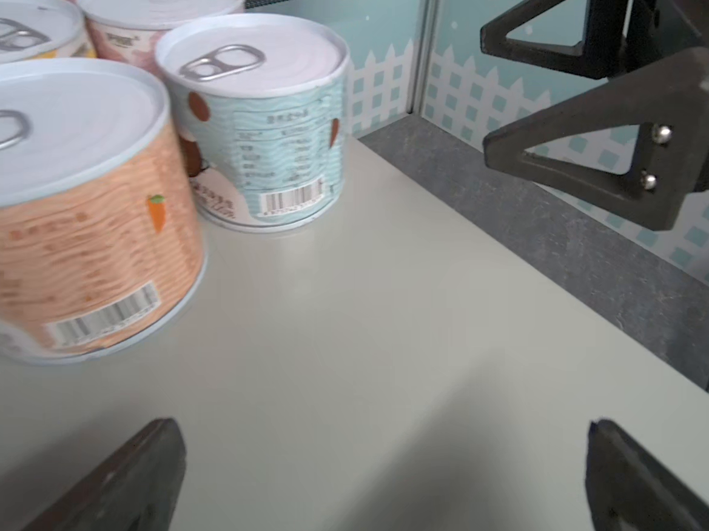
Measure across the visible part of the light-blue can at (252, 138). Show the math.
Real span ≈ 9.5 cm
Endpoints: (252, 13), (252, 231)
Span in the image = 231 - 13 = 218 px
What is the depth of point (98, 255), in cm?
11.2
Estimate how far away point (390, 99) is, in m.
0.97
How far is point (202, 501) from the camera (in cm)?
10.7
